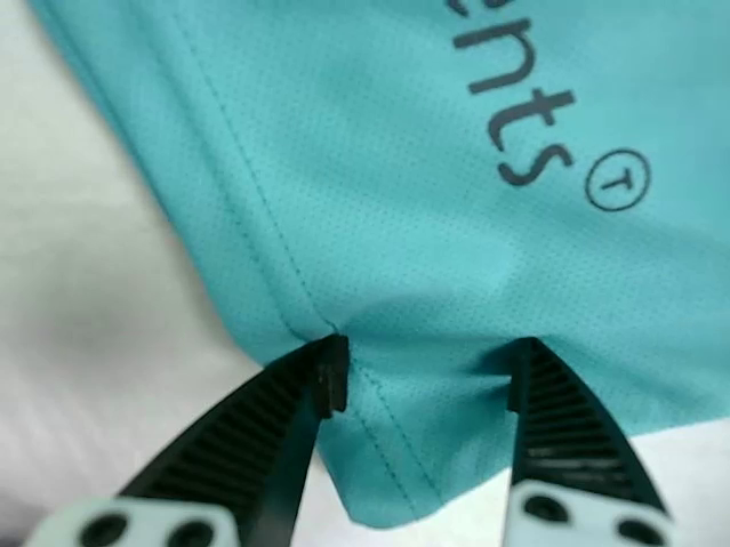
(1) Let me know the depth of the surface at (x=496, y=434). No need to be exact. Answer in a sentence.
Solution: The surface at (x=496, y=434) sits 0.13 m from the camera.
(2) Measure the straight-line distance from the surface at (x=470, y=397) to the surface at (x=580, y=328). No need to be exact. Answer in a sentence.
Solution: The estimated distance from the surface at (x=580, y=328) to the surface at (x=470, y=397) is 0.03 m.
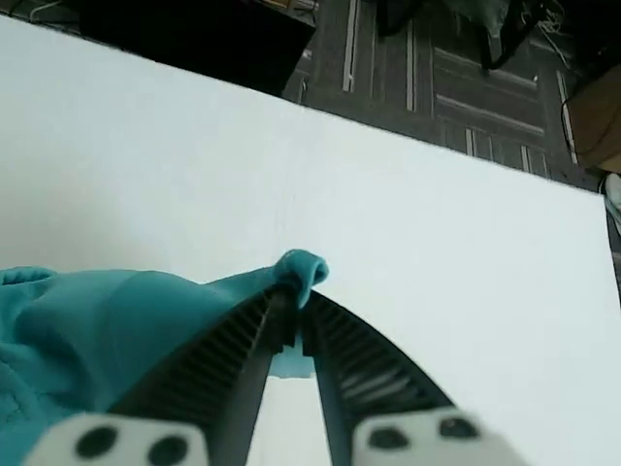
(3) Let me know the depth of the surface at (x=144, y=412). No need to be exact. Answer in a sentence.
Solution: The surface at (x=144, y=412) sits 0.08 m from the camera.
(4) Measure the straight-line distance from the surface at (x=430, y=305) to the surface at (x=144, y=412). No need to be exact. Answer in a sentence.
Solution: The estimated distance from the surface at (x=144, y=412) to the surface at (x=430, y=305) is 0.34 m.
